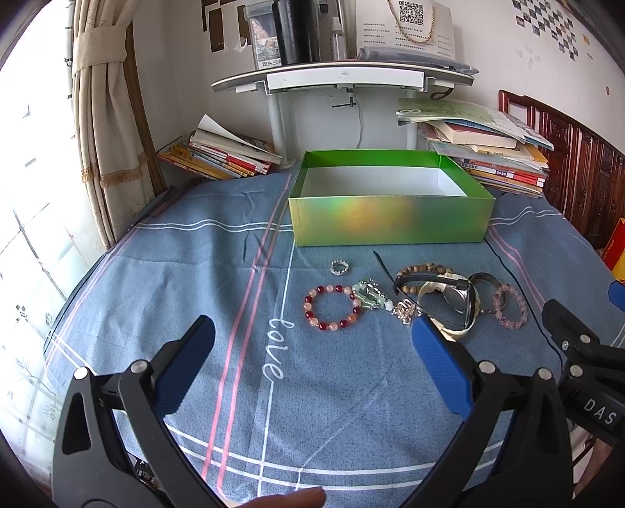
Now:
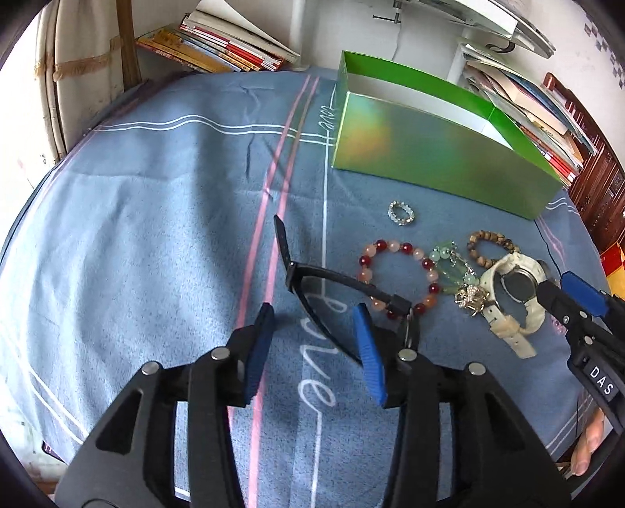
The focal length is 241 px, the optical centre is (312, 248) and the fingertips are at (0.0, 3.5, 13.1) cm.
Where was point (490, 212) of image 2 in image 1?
[428, 248]
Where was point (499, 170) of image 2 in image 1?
[429, 217]
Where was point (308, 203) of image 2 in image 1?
[278, 271]
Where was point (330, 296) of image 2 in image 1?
[285, 320]
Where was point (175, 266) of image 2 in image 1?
[201, 311]
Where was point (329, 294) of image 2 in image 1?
[285, 318]
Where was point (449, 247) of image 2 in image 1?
[366, 282]
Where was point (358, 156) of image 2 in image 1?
[312, 237]
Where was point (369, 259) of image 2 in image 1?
[311, 298]
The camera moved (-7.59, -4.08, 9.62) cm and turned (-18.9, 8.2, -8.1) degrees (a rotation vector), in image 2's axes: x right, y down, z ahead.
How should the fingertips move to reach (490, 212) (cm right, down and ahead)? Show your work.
Match in image 1: (428, 248)
Lens distortion: too large to triangulate
Estimated depth ≈ 20.5 cm
Right of the camera ≈ 19.2 cm
Down from the camera ≈ -3.8 cm
From the fingertips = (right, down, depth) − fingertips = (19.2, -3.8, 20.5) − (0.0, 3.5, 13.1) = (19.2, -7.3, 7.4) cm
Would closing now pinch that exact spot? no
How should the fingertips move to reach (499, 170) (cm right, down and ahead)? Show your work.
Match in image 1: (429, 217)
Lens distortion: too large to triangulate
Estimated depth ≈ 16.9 cm
Right of the camera ≈ 17.8 cm
Down from the camera ≈ -7.4 cm
From the fingertips = (right, down, depth) − fingertips = (17.8, -7.4, 16.9) − (0.0, 3.5, 13.1) = (17.8, -10.9, 3.8) cm
Would closing now pinch that exact spot? no
